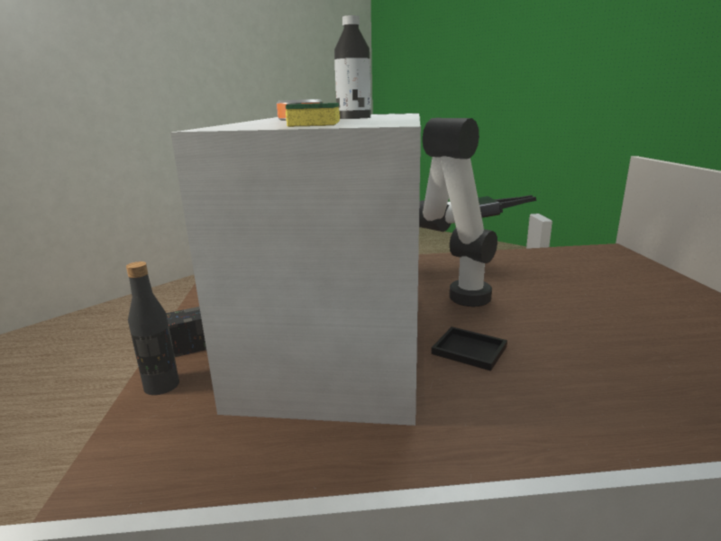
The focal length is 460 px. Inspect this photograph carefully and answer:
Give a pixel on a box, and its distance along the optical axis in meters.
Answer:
[187, 331], 0.908 meters

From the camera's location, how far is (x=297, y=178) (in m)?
0.590

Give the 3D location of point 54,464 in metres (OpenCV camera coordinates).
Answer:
(-1.205, 0.765, 1.803)

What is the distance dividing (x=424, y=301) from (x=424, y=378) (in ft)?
1.091

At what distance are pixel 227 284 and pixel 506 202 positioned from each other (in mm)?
868

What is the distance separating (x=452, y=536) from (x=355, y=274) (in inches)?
12.85

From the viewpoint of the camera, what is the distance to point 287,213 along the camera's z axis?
609 mm

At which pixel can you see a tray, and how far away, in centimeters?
(470, 348), 90.9 centimeters

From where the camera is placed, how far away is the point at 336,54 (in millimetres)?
802

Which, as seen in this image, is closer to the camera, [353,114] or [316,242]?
[316,242]

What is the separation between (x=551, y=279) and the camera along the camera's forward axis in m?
1.240

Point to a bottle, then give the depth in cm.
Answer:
[352,71], 79.8 cm

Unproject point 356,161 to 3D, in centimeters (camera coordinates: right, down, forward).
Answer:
(-0.5, -13.6, 57.4)

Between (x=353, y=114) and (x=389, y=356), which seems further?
(x=353, y=114)

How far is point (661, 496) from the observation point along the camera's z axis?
1.529 ft

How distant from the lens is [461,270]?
1.100 meters

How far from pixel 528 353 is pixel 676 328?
352mm

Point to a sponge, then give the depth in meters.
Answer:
(312, 114), 0.622 meters

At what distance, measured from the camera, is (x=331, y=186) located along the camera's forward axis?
23.19 inches

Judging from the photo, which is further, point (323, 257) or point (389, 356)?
point (389, 356)

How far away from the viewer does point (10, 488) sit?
169.7 cm
